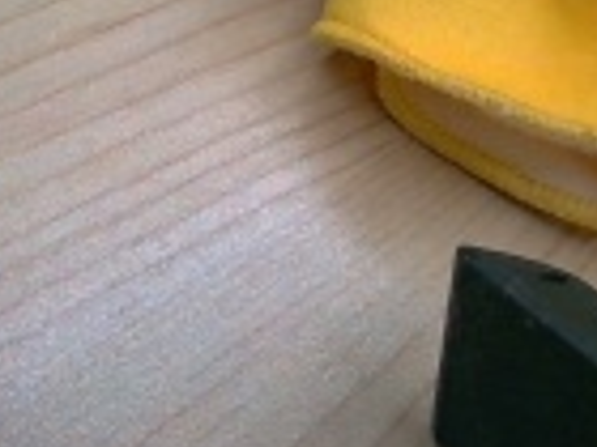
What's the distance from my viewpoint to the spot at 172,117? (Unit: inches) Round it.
5
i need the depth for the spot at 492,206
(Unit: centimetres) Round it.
13
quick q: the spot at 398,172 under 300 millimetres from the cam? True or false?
True.
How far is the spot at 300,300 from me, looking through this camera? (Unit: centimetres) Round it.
12
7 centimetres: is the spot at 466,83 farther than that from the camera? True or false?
True.
